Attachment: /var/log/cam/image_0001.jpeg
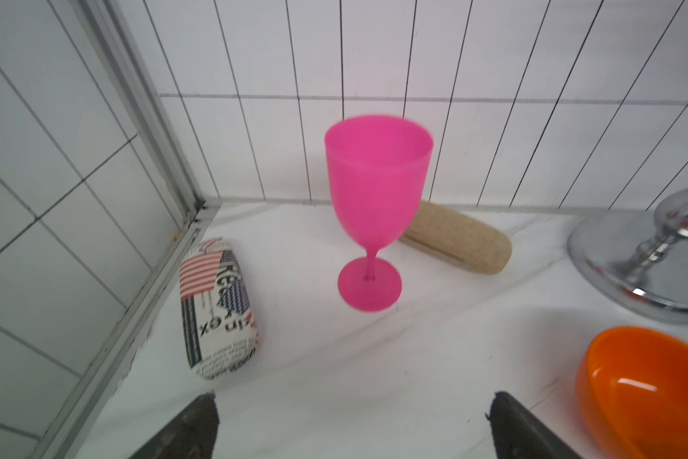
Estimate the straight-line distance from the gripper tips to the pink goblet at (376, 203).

5.0 inches

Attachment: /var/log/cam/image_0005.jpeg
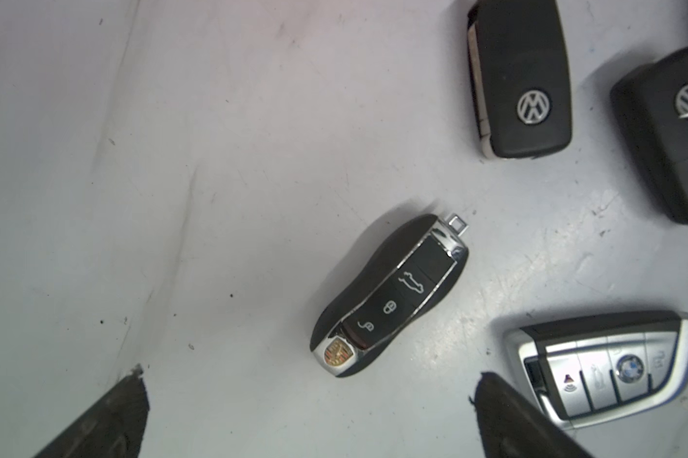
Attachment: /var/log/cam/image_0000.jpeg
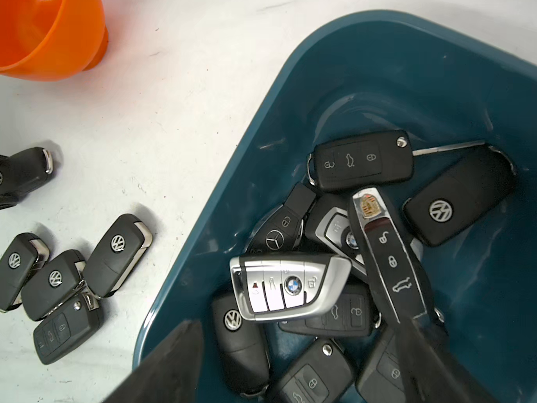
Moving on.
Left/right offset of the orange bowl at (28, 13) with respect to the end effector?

Left 9.6 inches

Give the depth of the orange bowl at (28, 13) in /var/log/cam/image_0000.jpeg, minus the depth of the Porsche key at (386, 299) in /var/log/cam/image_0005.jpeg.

4.2 inches

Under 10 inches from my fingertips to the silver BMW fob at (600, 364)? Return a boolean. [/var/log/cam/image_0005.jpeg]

True

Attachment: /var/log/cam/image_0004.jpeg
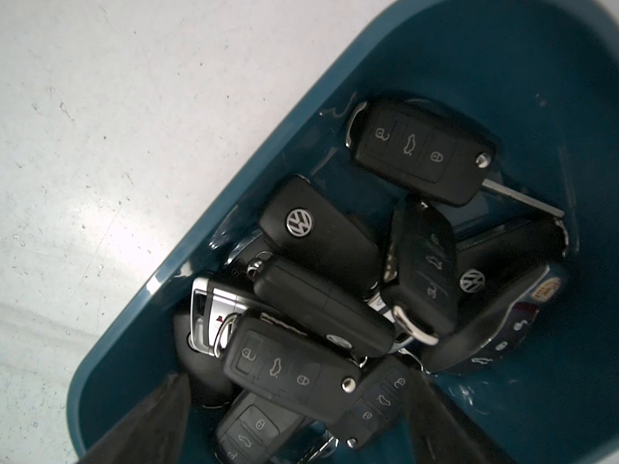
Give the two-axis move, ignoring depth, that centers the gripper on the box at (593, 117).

Right 4.0 inches and up 3.1 inches

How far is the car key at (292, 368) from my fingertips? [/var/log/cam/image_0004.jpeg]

1.0 inches

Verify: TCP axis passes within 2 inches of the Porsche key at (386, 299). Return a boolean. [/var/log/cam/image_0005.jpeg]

True

